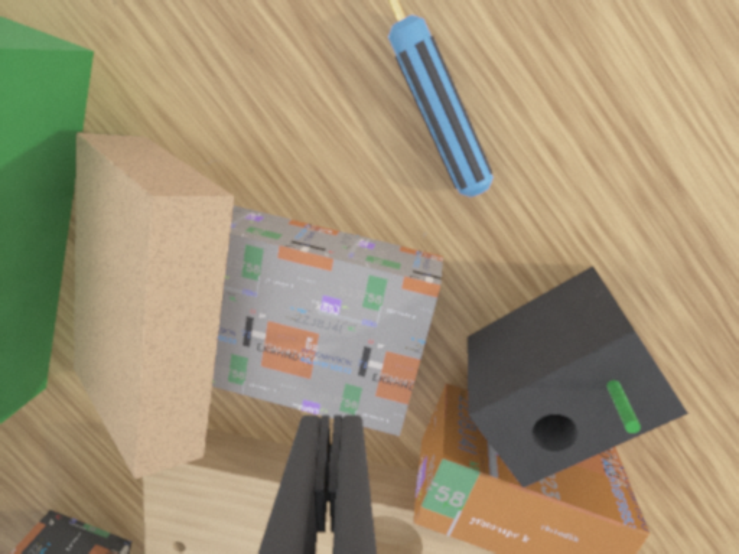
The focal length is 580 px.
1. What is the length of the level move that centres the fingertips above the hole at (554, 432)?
74mm
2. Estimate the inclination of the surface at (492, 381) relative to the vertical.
0 deg
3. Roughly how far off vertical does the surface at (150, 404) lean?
42 deg
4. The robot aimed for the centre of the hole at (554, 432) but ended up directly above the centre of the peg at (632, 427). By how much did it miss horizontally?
27mm
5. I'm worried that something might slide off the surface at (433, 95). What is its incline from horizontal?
7 deg
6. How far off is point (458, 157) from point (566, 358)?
85mm
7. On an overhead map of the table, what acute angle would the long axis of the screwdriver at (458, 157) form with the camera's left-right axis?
63 deg
